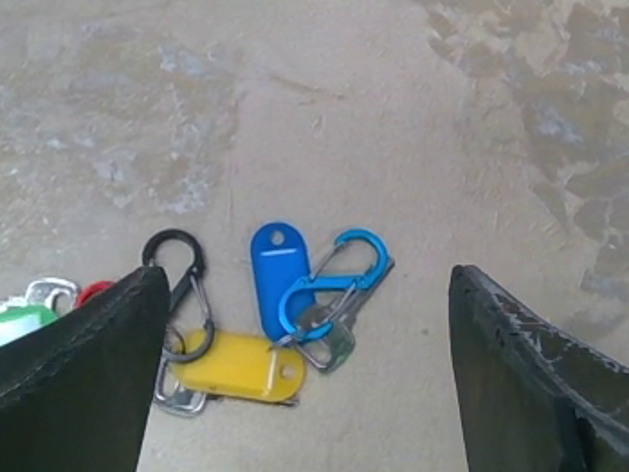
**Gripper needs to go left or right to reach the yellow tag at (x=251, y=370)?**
Left

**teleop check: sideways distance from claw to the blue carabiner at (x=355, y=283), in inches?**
0.5 inches right

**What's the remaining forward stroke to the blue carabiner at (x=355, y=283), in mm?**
Roughly 66 millimeters

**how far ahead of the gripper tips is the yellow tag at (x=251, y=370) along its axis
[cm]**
Roughly 3.6 centimeters

